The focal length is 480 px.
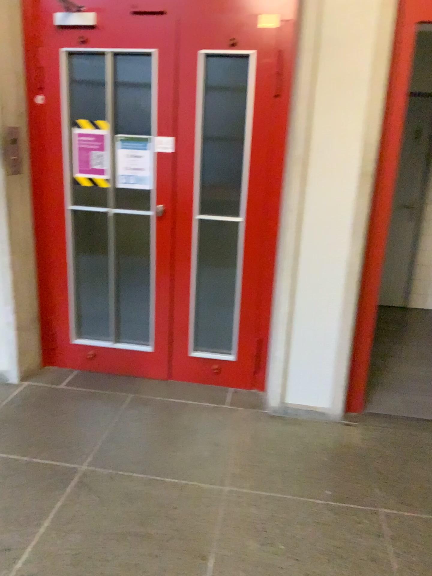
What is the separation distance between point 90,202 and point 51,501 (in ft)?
5.46

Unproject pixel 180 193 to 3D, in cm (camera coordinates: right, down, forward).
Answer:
(-20, -51, 277)

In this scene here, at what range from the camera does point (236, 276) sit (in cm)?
286

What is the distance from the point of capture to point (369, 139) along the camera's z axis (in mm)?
2299

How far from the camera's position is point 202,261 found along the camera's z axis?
2.87 meters

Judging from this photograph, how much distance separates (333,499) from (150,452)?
0.88 m

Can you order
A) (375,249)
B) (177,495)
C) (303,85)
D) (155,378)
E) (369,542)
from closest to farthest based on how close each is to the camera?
(369,542), (177,495), (303,85), (375,249), (155,378)

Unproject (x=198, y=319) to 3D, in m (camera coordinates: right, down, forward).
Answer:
(-0.11, 0.23, 2.96)

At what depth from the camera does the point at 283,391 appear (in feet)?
9.02

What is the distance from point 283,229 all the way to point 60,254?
1.43 metres

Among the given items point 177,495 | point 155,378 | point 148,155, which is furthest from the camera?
point 155,378

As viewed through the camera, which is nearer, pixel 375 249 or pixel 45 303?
pixel 375 249

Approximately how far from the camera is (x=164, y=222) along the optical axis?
9.32 ft

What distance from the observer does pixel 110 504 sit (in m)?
2.00

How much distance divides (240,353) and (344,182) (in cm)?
120

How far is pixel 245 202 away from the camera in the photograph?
2725mm

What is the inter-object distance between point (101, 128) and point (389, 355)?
8.59ft

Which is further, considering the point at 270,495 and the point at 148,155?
the point at 148,155

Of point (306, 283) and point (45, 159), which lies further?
point (45, 159)

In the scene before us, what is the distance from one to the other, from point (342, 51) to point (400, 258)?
2.97 metres

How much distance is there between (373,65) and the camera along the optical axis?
2207 mm

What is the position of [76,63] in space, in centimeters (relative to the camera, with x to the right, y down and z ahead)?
(-77, -122, 268)

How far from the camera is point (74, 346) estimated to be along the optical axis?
3.15 metres
